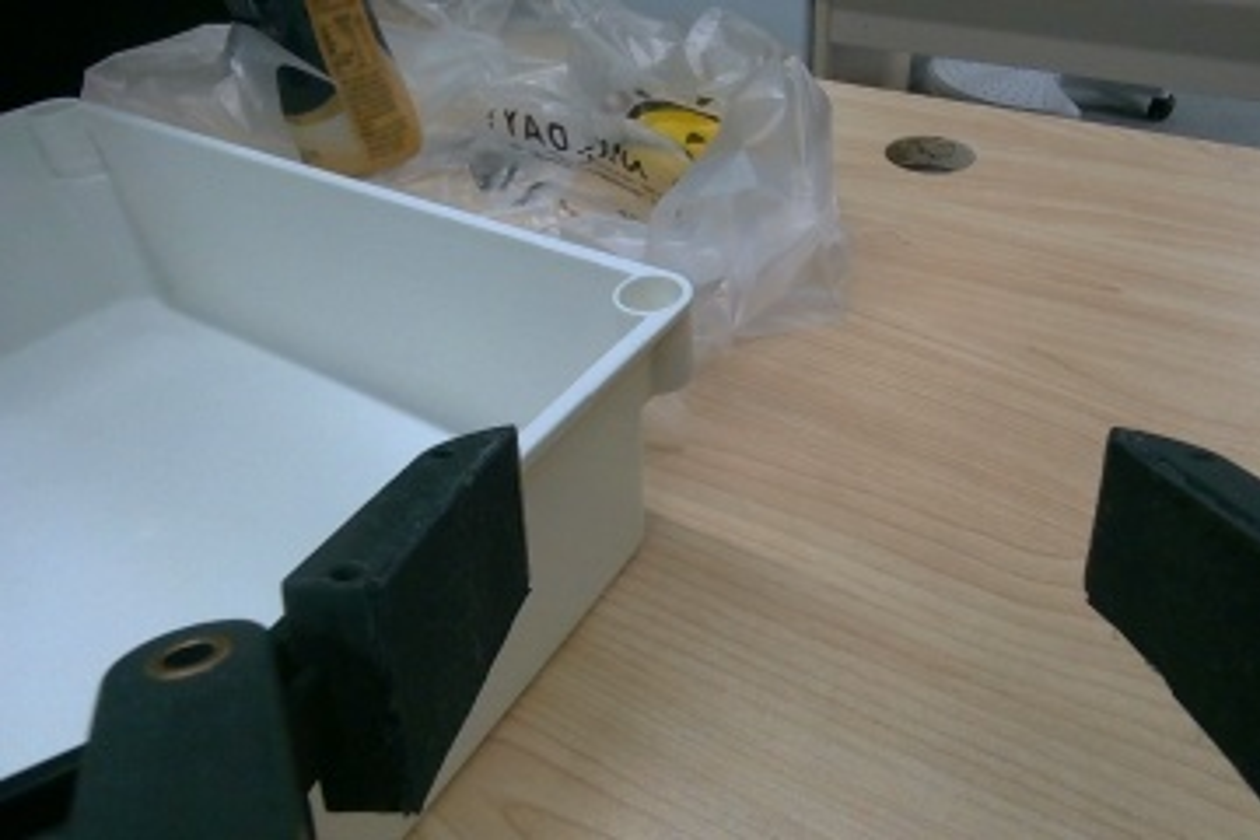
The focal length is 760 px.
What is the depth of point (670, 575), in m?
0.22
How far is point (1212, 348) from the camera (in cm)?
29.0
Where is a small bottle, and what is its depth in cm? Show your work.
Position in the image: (351, 117)
Opposite edges: (281, 98), (387, 46)
Size in the image = sqrt((387 - 281)**2 + (98 - 46)**2) = 118 px
Actual size ~ 5.0 cm
Distance = focal length * actual size / size in the image = 760 * 5.0 / 118 = 32.2 cm
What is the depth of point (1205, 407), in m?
0.27
